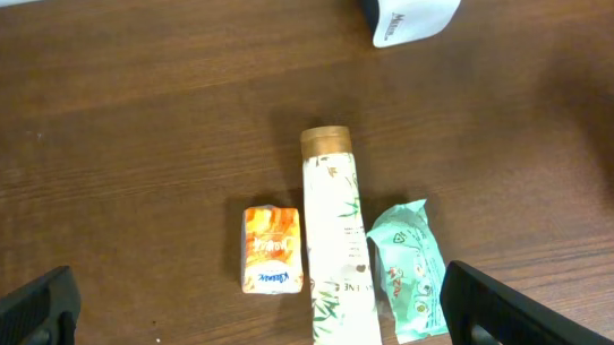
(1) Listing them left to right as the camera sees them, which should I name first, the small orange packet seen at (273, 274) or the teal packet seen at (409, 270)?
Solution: the small orange packet
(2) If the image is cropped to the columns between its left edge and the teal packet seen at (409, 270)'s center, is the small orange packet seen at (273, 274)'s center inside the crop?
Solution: yes
